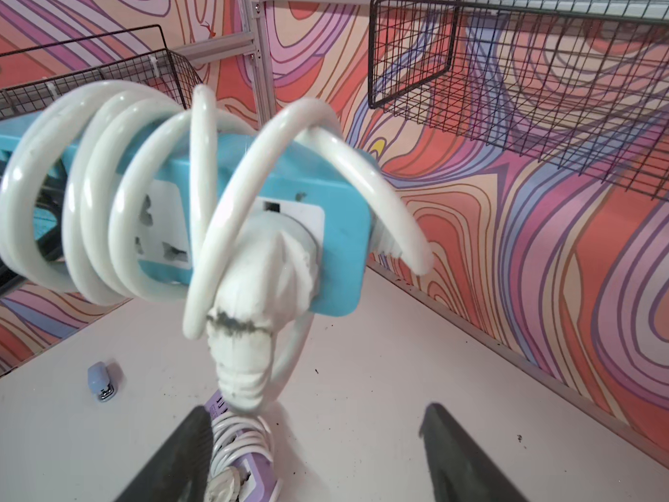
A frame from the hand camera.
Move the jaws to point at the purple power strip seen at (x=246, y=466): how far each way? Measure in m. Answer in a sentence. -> To point right at the purple power strip seen at (x=246, y=466), I need to shift 0.081 metres left and 0.298 metres down.
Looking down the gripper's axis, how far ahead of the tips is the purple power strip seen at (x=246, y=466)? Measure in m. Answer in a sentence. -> The axial distance from the jaws to the purple power strip seen at (x=246, y=466) is 0.162 metres.
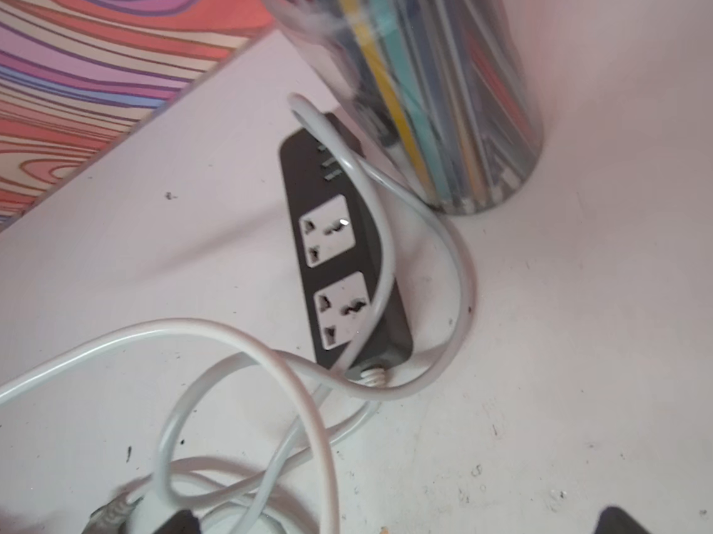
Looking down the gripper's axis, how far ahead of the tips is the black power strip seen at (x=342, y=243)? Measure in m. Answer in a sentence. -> The axial distance from the jaws to the black power strip seen at (x=342, y=243) is 0.179 metres.
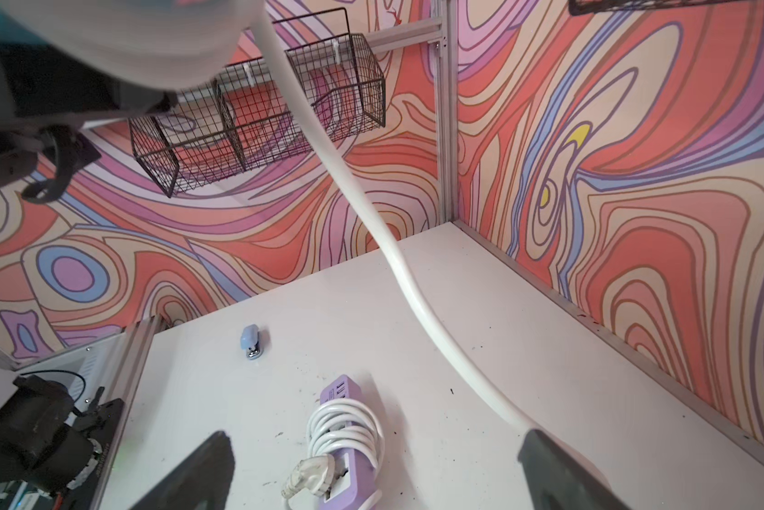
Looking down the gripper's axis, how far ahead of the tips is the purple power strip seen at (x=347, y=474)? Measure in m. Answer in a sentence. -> The axial distance from the jaws to the purple power strip seen at (x=347, y=474) is 0.125 metres.
